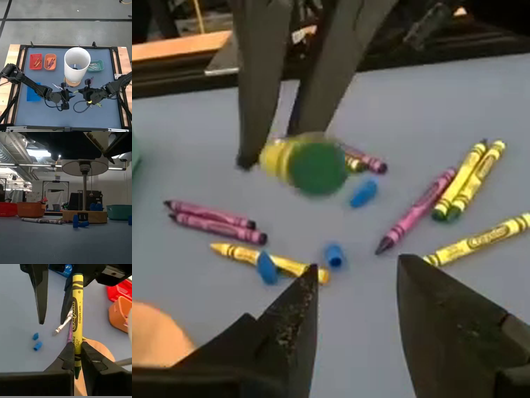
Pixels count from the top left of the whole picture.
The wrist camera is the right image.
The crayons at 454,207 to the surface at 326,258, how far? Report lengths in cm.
9.2 centimetres

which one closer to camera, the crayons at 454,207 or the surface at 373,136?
the crayons at 454,207

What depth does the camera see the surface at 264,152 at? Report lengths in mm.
111 millimetres

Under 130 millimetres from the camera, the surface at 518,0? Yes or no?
no

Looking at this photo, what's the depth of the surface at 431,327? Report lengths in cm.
8.1 centimetres

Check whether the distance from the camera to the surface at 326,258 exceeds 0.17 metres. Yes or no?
yes

